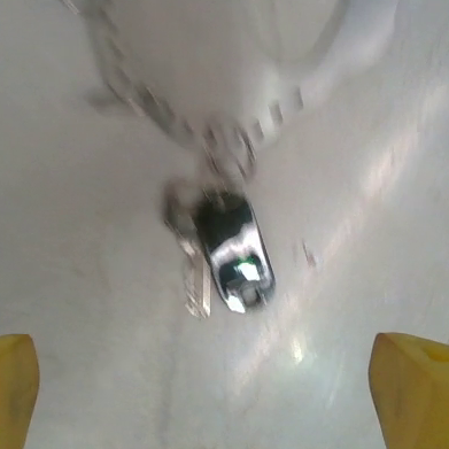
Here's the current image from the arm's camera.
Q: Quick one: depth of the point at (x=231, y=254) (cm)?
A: Roughly 17.2 centimetres.
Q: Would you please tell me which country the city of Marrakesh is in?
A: Morocco
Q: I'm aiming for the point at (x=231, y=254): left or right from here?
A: Right.
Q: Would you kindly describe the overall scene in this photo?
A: A bunch with a metal key, a glossy black fob and a strap or chain is seen against a pale grey, slightly shiny surface. Yellow gripper fingers show at the lower left and right edges, and the picture is somewhat blurry.
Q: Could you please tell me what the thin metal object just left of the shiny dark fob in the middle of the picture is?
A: A key
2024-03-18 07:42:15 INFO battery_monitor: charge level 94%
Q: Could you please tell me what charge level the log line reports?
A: The log line reports a charge level of 94%.
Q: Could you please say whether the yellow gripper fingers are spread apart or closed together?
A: Spread apart
